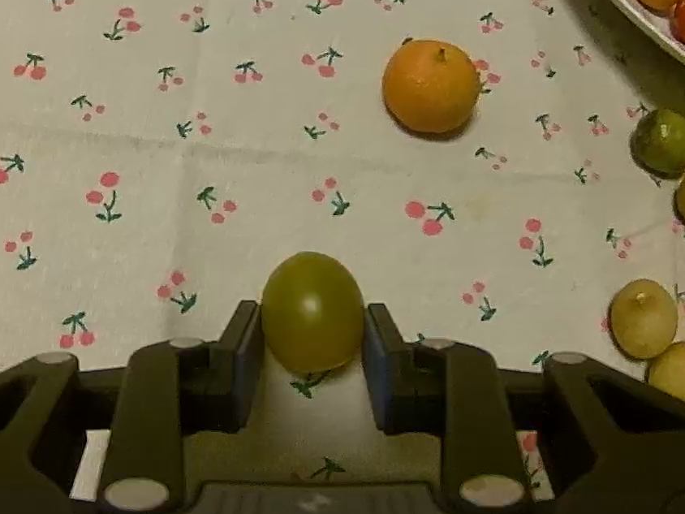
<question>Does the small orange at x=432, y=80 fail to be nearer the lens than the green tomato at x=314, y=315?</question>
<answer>yes</answer>
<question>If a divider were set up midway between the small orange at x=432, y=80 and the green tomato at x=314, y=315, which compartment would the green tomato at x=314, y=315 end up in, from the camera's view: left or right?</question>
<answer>left</answer>
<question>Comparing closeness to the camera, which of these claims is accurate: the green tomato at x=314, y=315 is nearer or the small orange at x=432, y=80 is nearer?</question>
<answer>the green tomato is nearer</answer>
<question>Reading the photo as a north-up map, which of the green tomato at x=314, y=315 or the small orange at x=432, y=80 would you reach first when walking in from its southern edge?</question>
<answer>the green tomato</answer>
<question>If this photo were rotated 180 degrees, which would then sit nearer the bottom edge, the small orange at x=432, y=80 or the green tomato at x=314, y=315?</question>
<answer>the small orange</answer>
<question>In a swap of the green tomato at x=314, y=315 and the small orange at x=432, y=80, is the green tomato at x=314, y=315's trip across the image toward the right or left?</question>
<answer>right</answer>
